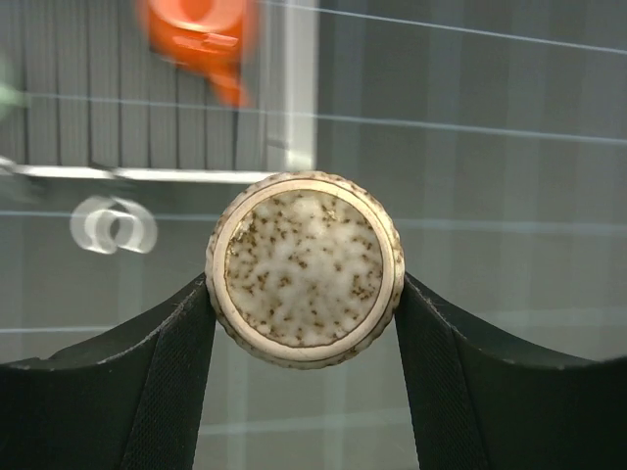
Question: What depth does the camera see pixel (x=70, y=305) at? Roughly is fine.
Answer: Around 0.36 m.

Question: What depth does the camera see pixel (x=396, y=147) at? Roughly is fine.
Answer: Around 0.40 m.

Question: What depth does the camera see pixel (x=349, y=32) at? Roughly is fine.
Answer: Around 0.39 m.

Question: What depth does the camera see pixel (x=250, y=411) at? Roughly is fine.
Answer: Around 0.39 m.

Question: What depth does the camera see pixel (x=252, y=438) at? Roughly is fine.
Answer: Around 0.39 m.

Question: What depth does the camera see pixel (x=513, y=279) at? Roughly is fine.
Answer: Around 0.43 m.

